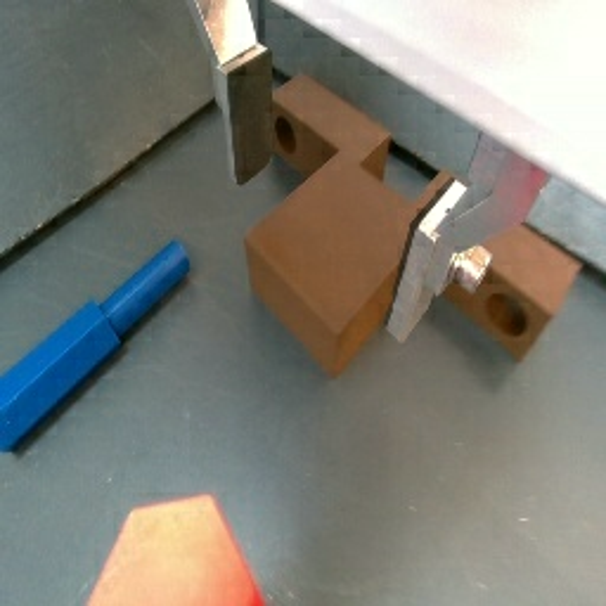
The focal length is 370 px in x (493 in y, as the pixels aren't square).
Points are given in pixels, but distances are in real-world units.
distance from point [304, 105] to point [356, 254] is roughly 9cm
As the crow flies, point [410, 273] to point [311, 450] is 7cm.
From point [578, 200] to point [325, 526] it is 19cm.
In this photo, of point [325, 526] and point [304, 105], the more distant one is point [304, 105].
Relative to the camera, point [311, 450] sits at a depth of 16cm.
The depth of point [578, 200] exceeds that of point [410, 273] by 8cm.
